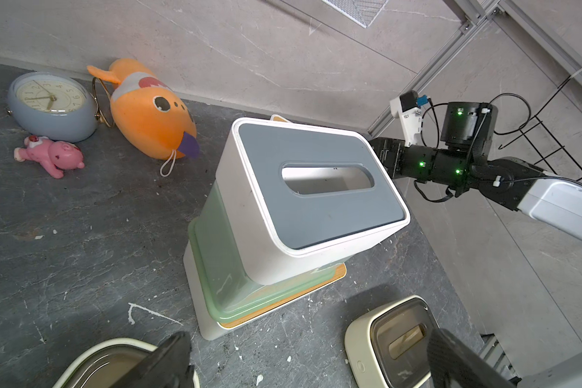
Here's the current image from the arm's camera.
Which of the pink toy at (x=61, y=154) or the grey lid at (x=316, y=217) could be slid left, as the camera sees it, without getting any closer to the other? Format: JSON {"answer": "the pink toy"}
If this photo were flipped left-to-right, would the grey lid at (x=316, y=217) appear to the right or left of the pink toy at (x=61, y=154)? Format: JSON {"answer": "left"}
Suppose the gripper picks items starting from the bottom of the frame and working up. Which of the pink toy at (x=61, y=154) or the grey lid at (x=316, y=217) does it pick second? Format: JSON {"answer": "the pink toy"}
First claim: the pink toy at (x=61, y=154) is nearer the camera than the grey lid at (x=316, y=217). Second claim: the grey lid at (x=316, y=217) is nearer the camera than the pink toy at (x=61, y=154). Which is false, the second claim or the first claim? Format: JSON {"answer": "the first claim"}
